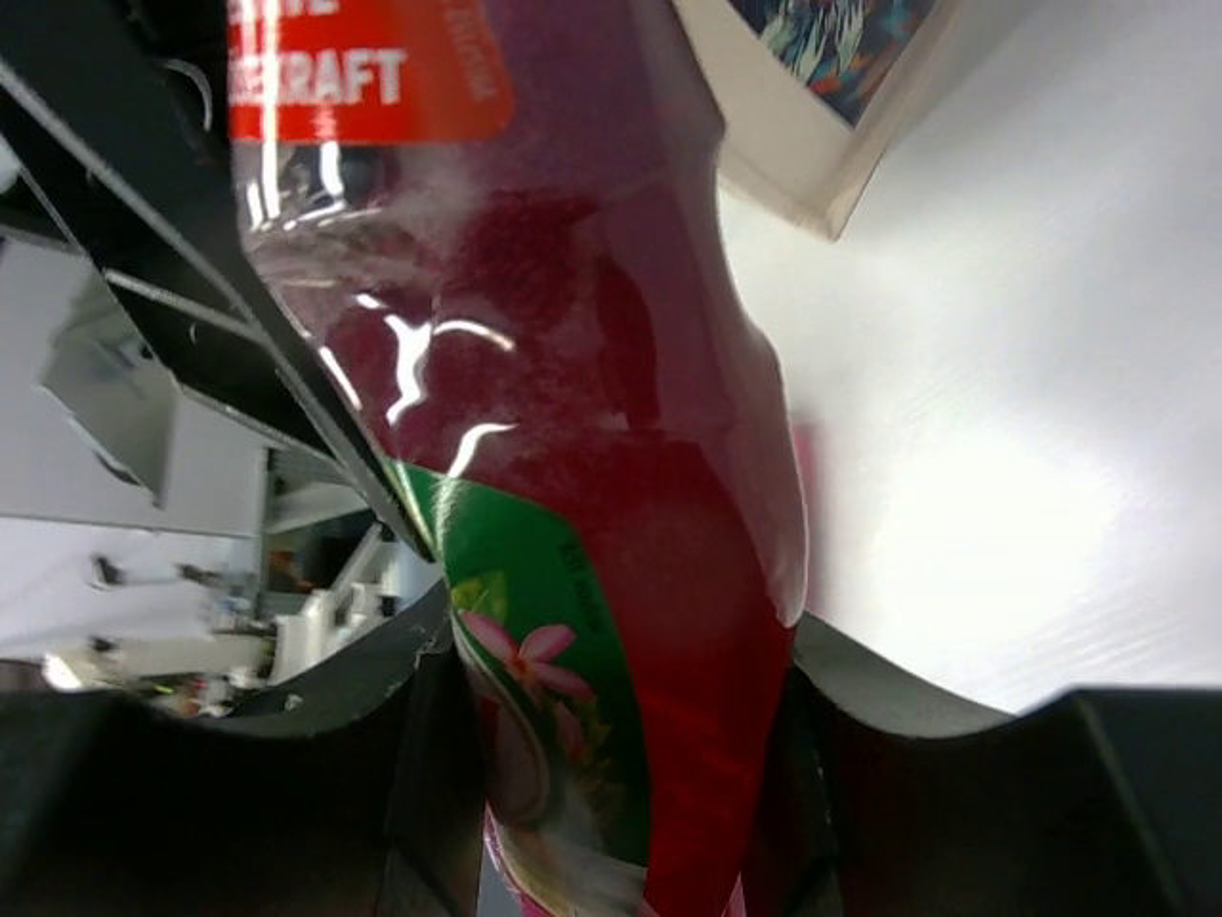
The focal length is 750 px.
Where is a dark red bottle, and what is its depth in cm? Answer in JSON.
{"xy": [478, 199], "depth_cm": 6.9}
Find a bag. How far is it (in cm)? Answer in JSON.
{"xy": [812, 77], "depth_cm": 36.3}
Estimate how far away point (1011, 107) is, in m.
0.34
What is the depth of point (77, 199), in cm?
12.1
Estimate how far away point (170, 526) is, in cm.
221.4
